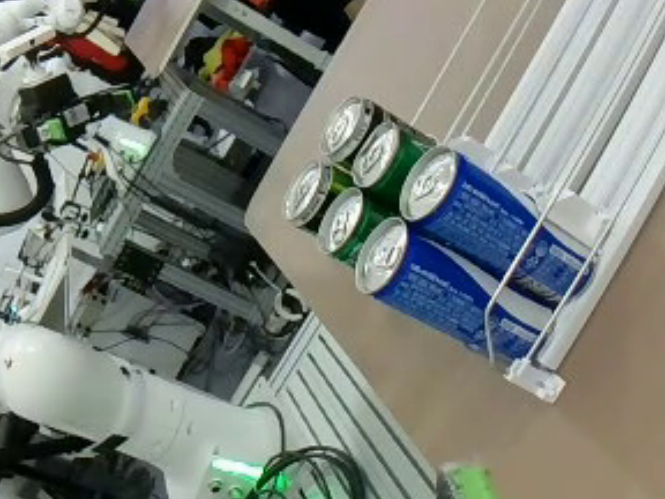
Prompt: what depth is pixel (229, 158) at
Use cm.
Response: The depth is 332.9 cm.

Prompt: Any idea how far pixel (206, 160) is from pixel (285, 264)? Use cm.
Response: 218.9 cm or so.

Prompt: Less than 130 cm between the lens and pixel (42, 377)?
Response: yes

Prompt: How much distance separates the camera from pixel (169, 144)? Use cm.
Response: About 267.8 cm from the camera.

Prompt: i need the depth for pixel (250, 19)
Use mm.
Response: It's roughly 2663 mm from the lens.

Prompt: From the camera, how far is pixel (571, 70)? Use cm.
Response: Looks like 66.8 cm.

